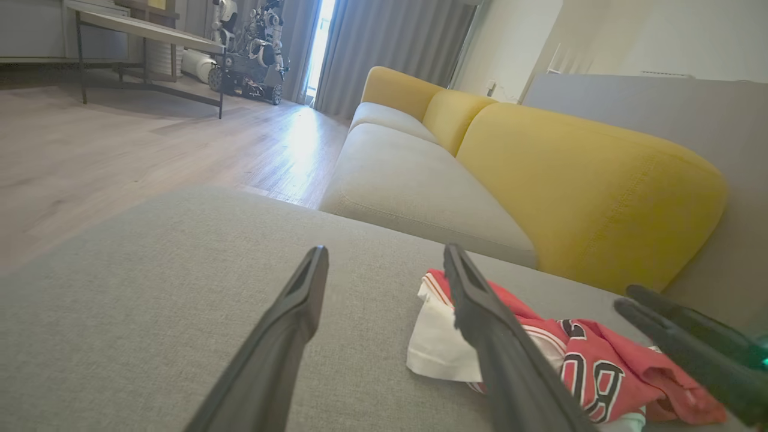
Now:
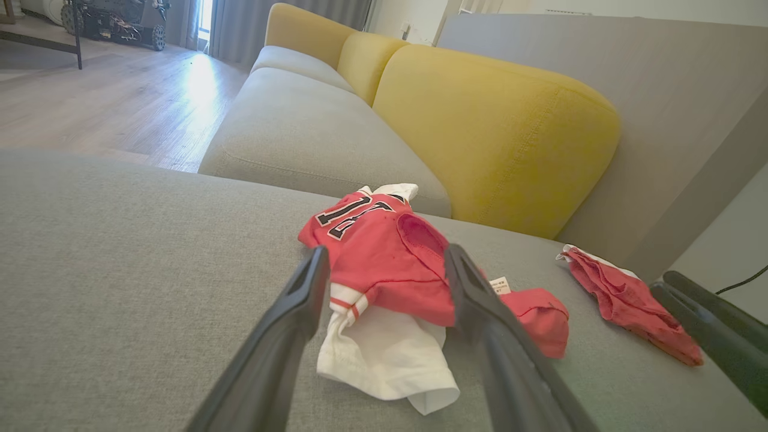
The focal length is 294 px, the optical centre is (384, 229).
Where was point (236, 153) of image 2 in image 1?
[353, 198]
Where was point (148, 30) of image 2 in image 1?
[270, 88]
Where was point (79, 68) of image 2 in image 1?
[219, 118]
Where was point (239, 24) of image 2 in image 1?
[341, 84]
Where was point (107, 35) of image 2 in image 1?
[239, 91]
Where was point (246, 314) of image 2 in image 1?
[388, 326]
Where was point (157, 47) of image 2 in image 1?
[275, 101]
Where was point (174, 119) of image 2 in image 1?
[287, 162]
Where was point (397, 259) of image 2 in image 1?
[508, 299]
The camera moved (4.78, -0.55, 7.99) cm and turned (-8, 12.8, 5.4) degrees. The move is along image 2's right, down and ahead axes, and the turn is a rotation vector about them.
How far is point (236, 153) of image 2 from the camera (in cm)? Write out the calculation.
In image 1: (353, 198)
Lens distortion: small
Without the rotation = (353, 198) rotated by (8, -12.8, -5.4) degrees = (277, 159)
Parallax in x = 277 − 236 = 41 px
Pixels from centre = 277 − 384 = -107 px
Depth = (focal length × move right − pixels from centre × move ahead) / parallax = (294 × 4.78 − (-107) × 7.99) / 41 = (1405.32 − (-854.93)) / 41 = 2260.25 / 41 = 55.1 cm
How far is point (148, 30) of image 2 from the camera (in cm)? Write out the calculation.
In image 1: (270, 88)
Lens distortion: too large to triangulate
Estimated depth ≈ 230.9 cm
